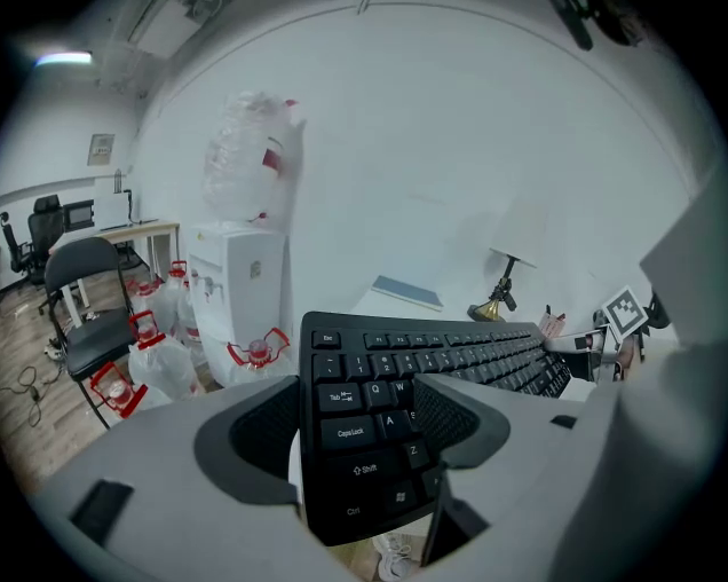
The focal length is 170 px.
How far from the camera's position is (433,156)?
1.509ft

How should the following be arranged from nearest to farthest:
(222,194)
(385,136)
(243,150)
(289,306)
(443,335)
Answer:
1. (443,335)
2. (243,150)
3. (222,194)
4. (385,136)
5. (289,306)

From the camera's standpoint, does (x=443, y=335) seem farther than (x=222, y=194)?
No

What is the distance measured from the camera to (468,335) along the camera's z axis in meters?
0.131

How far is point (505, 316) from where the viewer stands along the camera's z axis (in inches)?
21.52

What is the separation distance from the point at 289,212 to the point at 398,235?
1.507 ft

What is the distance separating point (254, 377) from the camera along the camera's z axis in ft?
1.626

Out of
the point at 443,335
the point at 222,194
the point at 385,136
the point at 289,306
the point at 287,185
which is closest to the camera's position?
the point at 443,335

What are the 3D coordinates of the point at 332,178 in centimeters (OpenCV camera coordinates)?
(-11.7, -41.8, 56.7)

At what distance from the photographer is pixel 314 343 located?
0.338ft

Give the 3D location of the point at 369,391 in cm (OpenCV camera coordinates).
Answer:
(0.3, 5.8, 9.2)

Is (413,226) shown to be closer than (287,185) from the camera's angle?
Yes

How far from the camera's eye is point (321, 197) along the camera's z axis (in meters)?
0.600

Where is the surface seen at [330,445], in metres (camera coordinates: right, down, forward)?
(-0.016, 0.075, 0.067)

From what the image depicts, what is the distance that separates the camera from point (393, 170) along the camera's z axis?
50.8 cm

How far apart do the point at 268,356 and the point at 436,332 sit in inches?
23.41

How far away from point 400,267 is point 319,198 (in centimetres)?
40.0

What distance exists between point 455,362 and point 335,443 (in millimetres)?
94

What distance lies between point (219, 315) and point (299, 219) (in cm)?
48.2

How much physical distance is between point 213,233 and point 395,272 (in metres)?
0.620

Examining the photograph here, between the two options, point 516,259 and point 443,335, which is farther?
point 516,259

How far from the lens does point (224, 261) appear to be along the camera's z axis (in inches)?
17.16

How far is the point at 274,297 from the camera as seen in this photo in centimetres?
72.0
